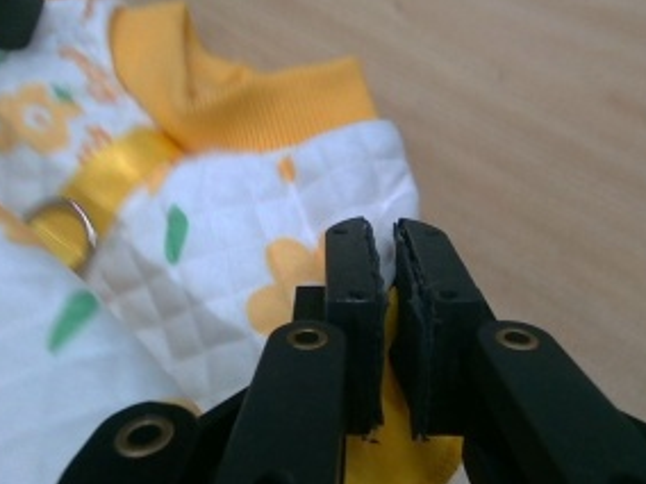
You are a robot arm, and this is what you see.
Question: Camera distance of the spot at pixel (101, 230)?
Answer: about 127 mm

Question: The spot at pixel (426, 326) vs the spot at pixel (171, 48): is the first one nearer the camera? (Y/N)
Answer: Y

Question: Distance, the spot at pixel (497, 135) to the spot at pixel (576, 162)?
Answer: about 25 mm

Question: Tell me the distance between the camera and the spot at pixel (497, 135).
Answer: about 157 mm

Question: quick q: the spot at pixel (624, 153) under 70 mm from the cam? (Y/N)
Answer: N

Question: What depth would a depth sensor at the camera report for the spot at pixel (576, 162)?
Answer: about 149 mm

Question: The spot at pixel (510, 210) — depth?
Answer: about 142 mm

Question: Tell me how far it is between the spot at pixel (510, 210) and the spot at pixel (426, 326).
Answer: about 77 mm

